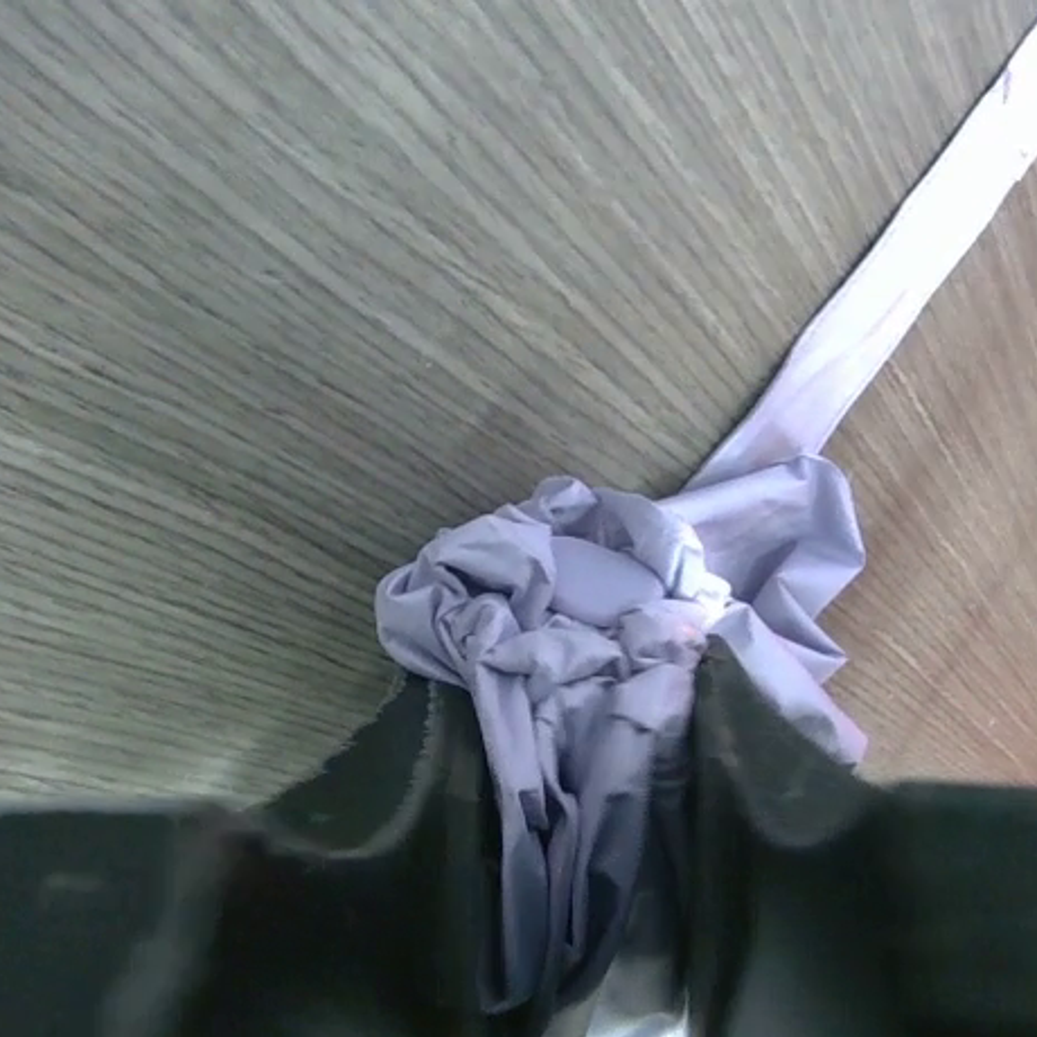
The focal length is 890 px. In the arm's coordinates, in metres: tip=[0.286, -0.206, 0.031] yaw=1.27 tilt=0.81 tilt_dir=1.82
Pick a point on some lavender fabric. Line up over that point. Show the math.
Lavender fabric: at (573, 603)
Going straight down, the gripper lands at: (517, 605)
Error right in the picture ≈ -0.010 m (as if seen from straight overhead; perspective puts the point's pixel right of the landing spot)
Error up in the picture ≈ 0.018 m
Picture right, in the arm's axes = (cos(yaw), sin(yaw)) = (cos(1.27), sin(1.27)) = (0.296, 0.955)
Picture up, in the arm's axes = (-sin(yaw), cos(yaw)) = (-0.955, 0.296)
Move = error right · picture right + error up · picture up = -0.010 · (0.296, 0.955) + 0.018 · (-0.955, 0.296) = (-0.020, -0.004) m
New position = tip + move = (0.286, -0.206) + (-0.020, -0.004) = (0.266, -0.210) m
Length of the move = √((-0.020)² + (-0.004)²) = 0.02040 m
Lined up to begin with (within 0.02 m)? 0.02040 ≥ 0.02, so no
